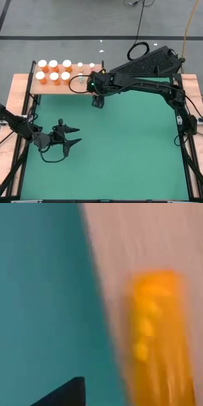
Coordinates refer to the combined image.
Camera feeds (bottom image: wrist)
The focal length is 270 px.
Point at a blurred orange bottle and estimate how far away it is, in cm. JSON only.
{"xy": [161, 351], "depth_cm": 10.7}
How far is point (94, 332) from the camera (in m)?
0.26
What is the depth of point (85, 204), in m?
0.12
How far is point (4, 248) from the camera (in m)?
0.25
